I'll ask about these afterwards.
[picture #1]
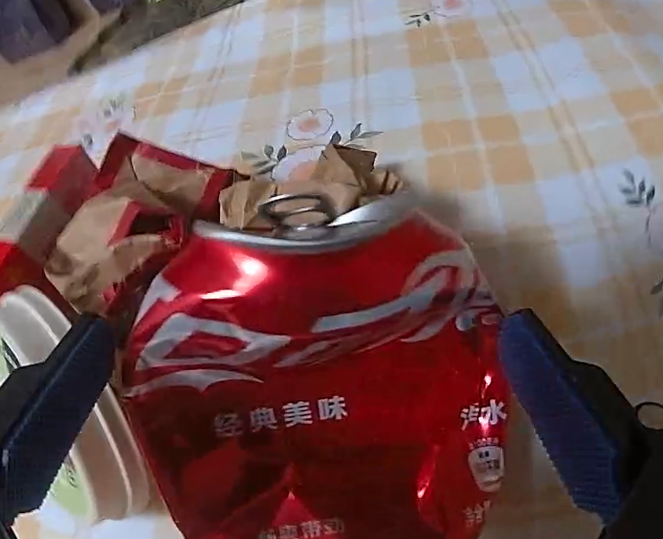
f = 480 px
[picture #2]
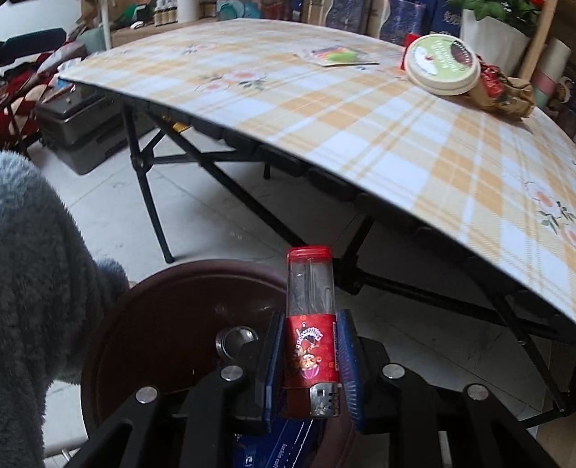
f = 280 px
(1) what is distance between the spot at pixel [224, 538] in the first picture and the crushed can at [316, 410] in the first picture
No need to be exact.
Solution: 0.04 meters.
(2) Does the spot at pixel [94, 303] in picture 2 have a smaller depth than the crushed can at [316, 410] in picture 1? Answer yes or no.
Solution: No.
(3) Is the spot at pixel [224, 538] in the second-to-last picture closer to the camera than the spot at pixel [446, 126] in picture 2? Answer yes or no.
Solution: Yes.
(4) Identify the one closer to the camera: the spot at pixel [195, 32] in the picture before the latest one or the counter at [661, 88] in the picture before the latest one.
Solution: The counter at [661, 88] in the picture before the latest one.
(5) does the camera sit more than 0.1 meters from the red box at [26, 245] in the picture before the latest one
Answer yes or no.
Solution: Yes.
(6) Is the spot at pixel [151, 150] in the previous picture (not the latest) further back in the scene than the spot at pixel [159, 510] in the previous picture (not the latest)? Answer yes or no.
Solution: Yes.
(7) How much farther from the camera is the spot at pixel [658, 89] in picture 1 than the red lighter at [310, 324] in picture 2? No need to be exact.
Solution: 0.09 meters.
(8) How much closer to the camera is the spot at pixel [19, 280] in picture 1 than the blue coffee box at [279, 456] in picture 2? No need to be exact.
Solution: 0.03 meters.
